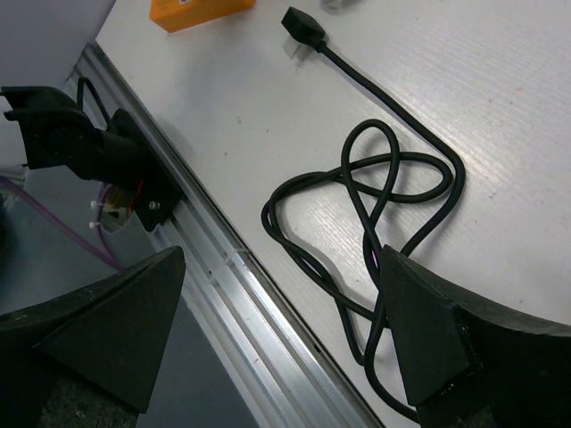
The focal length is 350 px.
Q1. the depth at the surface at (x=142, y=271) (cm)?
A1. 11.1

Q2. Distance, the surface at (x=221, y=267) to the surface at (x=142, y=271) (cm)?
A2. 26.6

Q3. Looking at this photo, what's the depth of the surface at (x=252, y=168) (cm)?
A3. 37.2

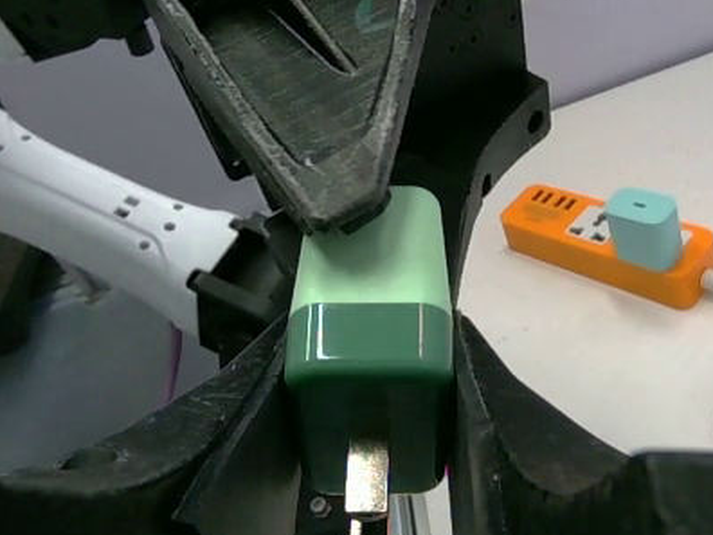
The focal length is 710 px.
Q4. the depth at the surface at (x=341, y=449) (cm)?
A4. 11.9

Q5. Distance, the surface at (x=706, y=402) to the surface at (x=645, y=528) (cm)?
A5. 41.6

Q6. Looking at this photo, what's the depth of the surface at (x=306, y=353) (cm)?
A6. 10.9

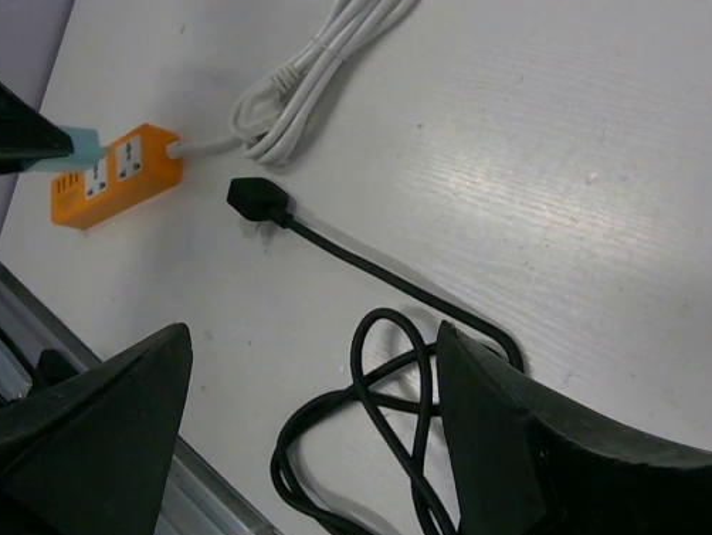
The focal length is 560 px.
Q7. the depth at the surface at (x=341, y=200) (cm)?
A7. 37.6

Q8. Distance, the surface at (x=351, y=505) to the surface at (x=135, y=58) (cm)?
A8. 45.5

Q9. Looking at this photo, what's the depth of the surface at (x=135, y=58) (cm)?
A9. 53.5

